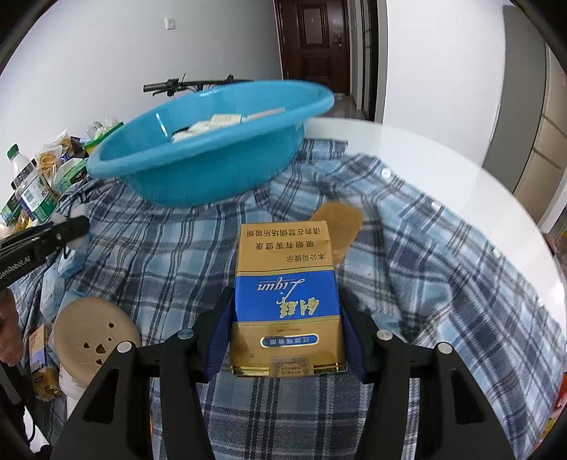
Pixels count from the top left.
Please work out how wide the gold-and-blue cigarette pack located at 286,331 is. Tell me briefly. Probably around 52 mm.
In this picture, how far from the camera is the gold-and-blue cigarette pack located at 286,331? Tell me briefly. 96 mm, roughly.
